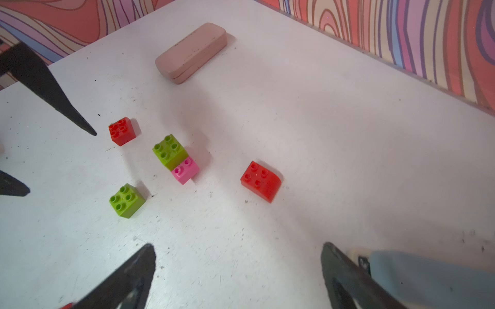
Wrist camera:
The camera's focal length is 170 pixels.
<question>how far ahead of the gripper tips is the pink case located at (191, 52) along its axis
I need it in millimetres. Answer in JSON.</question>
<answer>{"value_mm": 350}</answer>
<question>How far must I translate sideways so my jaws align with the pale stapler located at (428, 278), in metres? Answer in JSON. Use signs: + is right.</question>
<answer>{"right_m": 0.144}</answer>
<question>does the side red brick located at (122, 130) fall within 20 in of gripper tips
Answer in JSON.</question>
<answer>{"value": true}</answer>
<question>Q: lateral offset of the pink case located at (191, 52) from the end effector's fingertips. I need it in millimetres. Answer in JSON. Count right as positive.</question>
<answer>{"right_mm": -104}</answer>
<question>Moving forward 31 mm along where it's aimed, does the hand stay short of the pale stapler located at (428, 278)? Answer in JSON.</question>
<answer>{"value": false}</answer>
